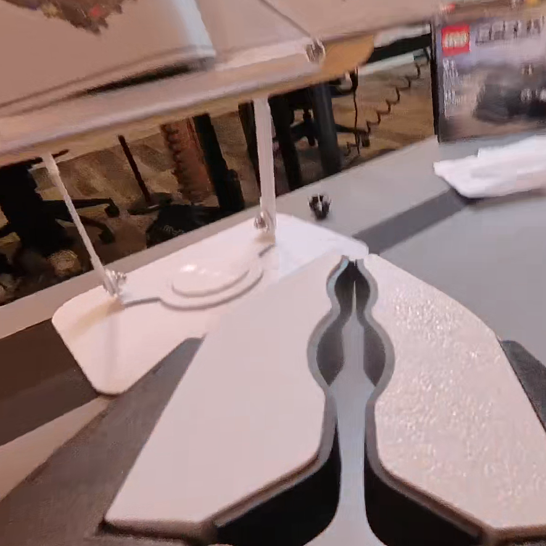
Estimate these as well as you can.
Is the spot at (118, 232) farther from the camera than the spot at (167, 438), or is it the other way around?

spot at (118, 232)

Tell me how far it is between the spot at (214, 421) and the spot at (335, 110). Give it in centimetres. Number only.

420.1

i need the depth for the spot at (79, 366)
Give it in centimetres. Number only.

36.5

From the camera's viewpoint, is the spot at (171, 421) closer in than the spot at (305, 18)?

Yes.

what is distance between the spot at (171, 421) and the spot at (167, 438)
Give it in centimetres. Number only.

0.3

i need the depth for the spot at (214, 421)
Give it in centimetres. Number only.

7.9

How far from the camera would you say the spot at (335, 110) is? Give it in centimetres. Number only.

403.0

